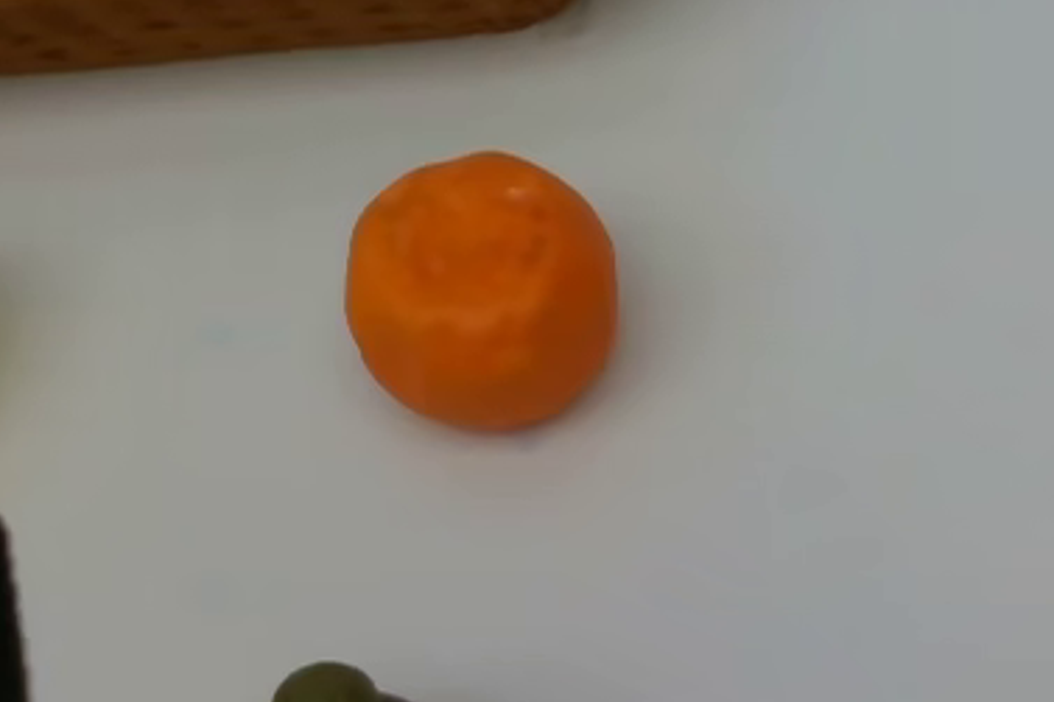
**how wide the orange is? [m]**
0.069 m

**How far does the camera sit from the orange? [m]**
0.419 m

